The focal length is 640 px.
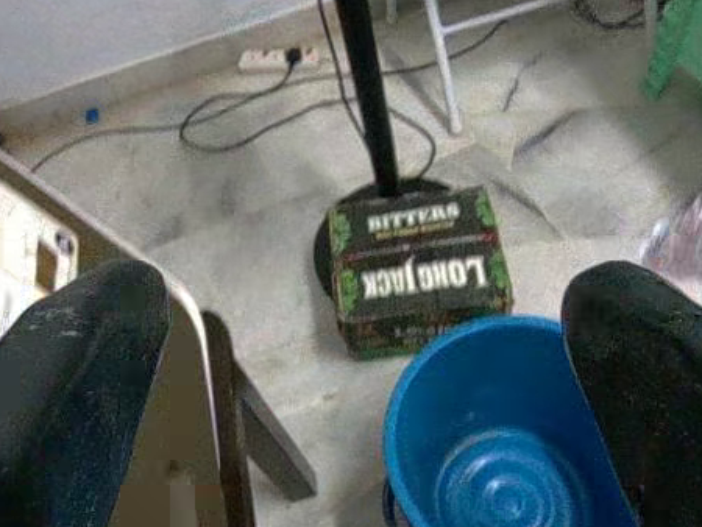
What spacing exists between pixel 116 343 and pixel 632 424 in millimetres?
67

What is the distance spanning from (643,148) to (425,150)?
36.8 centimetres

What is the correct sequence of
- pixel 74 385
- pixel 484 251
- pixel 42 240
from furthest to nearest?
pixel 484 251 → pixel 42 240 → pixel 74 385

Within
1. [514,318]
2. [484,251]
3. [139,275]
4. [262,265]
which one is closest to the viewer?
[139,275]

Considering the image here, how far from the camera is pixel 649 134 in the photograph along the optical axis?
1110mm

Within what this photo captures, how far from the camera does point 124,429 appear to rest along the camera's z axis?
8.5 cm

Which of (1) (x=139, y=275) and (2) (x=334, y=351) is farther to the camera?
(2) (x=334, y=351)

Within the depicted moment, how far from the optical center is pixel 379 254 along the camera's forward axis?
86.6 centimetres

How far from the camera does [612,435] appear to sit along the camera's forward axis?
89 millimetres

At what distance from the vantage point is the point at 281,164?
3.946 feet

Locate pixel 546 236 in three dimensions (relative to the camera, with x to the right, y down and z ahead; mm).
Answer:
(310, -43, 1022)

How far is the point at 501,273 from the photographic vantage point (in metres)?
0.833

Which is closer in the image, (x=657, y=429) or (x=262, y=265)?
(x=657, y=429)

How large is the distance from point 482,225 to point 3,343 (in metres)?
0.831

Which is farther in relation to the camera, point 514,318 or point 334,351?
point 334,351

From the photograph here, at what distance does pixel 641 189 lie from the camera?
3.431ft

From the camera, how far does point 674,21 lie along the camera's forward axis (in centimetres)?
104.7

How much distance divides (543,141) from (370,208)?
414 millimetres

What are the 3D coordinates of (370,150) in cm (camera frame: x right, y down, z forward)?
(2.6, -15.5, 88.0)

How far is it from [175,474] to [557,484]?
640 millimetres

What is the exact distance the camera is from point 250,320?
1.012 metres

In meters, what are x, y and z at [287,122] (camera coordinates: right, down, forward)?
(-0.127, -0.282, 1.268)

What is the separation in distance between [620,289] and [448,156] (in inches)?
42.65
